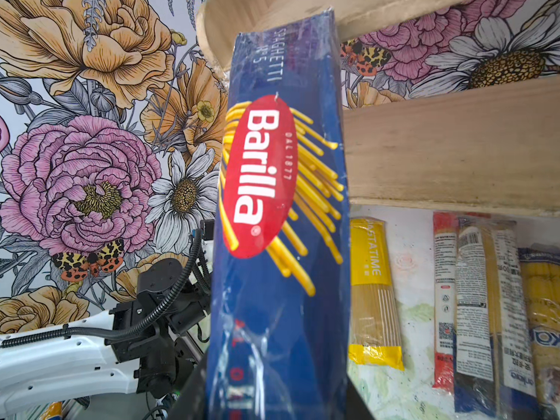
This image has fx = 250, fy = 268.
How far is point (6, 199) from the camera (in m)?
0.533
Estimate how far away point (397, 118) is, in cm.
41.0
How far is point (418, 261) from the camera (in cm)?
47.8
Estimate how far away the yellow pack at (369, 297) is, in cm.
44.4
